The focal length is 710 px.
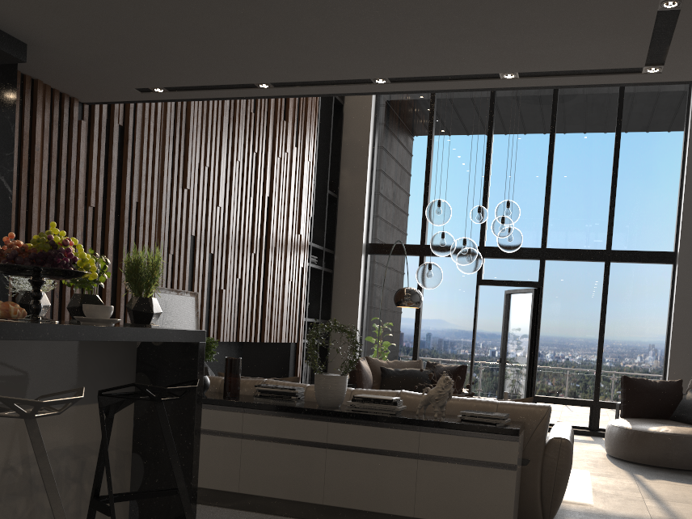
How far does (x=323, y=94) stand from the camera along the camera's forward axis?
463cm

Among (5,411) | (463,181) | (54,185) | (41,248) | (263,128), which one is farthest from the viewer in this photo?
(463,181)

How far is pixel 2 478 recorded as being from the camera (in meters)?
2.29

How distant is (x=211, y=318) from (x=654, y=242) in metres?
6.10

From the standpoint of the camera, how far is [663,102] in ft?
31.9

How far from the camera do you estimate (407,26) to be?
140 inches

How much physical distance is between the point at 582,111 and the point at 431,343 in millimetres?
3811

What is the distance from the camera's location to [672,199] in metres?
9.51

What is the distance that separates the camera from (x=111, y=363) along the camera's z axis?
2843 millimetres

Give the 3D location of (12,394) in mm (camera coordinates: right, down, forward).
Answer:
(-1112, 448, 2351)

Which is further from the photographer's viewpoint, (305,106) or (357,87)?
(305,106)

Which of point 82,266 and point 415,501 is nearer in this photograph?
point 82,266

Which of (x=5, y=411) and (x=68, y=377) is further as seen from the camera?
(x=68, y=377)

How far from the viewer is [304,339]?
31.4 feet

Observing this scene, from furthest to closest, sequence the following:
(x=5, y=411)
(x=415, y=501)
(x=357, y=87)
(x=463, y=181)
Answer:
(x=463, y=181) → (x=357, y=87) → (x=415, y=501) → (x=5, y=411)

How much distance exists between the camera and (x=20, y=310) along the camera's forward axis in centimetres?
234

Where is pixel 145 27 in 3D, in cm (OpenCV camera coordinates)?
(-101, -115, 382)

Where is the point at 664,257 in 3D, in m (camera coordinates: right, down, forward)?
(4.21, -0.03, 9.34)

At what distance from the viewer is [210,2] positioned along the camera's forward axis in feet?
11.4

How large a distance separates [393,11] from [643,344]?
7417mm

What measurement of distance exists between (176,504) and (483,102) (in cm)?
869

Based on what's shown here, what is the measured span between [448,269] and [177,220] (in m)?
5.04

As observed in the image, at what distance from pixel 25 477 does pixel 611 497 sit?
4.55 meters
